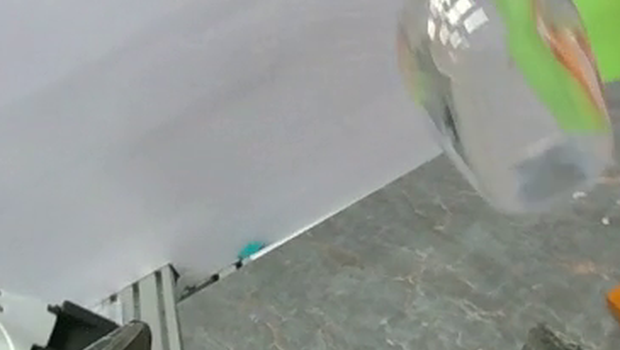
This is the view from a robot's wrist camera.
From the camera, how far is point <418, 163>? Tell me briefly.
Answer: Point <418, 163> sits about 79.5 cm away.
Quick one: depth of point <478, 250>? Tell me briefly.
Answer: Its depth is about 62.7 cm.
What distance is point <503, 97> from the camera at? Tell me briefly.
Answer: It's roughly 26.3 cm from the lens.
For the log: distance between point <503, 97> and point <478, 250>? Tell me briefly.
Answer: It's about 38.3 cm.
the depth at point <476, 274>? Tell me briefly.
Answer: Looks like 60.1 cm.
Find out if point <131, 243> is farther than 200 cm from the camera
Answer: no
Next, the distance between point <119, 123> and point <418, 163>. Tell me briefly.
Answer: My estimate is 31.8 cm.
Along the viewing direction, how far away is point <104, 277>? Tell me briefly.
Answer: 84.4 cm or so.
